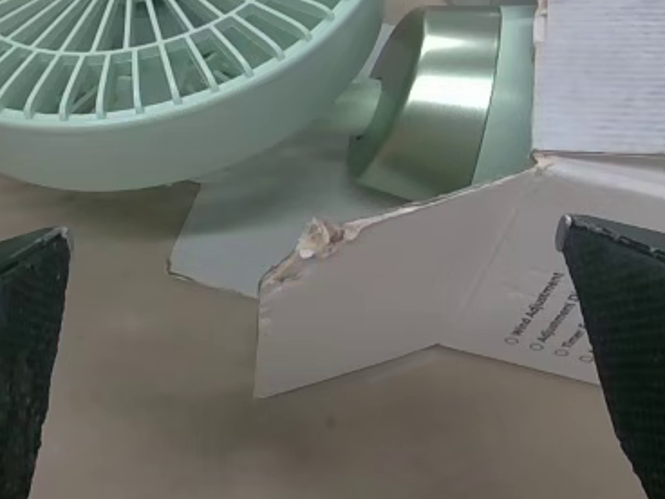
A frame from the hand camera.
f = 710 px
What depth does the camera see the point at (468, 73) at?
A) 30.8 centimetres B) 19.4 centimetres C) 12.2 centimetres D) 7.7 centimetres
B

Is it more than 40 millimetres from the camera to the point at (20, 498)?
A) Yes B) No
A

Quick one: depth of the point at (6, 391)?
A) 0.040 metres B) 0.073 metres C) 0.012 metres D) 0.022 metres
B

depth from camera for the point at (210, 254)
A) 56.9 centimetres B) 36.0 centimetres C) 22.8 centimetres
C

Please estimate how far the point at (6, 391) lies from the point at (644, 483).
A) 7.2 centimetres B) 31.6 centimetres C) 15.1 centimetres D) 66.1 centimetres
A

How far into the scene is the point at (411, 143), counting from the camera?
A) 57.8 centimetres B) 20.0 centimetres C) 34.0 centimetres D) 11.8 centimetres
B

